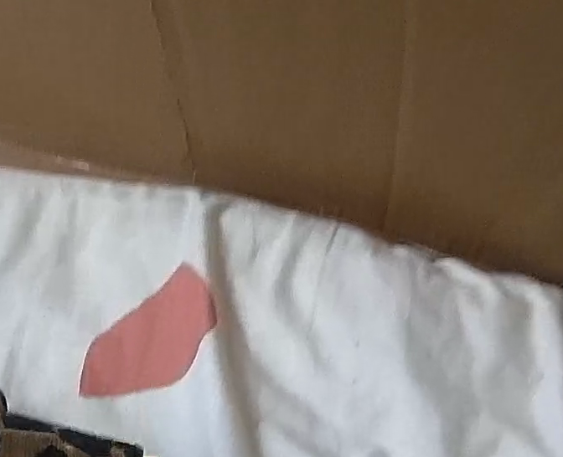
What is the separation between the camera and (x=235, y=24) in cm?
27.8

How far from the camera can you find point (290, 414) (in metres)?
0.245

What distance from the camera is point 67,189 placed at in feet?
1.123

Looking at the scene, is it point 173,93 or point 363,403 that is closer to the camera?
point 363,403

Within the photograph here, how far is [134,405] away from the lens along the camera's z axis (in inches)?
9.63

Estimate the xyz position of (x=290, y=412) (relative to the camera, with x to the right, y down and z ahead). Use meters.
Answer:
(0.005, 0.074, 0.246)

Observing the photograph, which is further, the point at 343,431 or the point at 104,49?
the point at 104,49

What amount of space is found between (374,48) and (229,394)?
0.157m

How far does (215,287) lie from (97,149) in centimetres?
14.0

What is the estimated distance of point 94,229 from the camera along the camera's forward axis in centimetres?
31.9

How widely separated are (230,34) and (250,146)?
6.5 cm

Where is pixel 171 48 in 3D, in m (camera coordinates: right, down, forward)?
(-0.051, -0.090, 0.299)

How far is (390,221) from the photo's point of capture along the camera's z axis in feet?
1.064

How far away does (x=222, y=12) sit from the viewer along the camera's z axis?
27.5 centimetres

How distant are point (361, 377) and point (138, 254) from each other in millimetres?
126

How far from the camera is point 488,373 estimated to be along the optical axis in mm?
258

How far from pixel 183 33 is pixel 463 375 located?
20.1cm

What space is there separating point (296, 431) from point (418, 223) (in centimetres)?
13.1

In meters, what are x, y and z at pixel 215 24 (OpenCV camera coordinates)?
(-0.027, -0.096, 0.281)

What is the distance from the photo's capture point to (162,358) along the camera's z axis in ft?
0.848
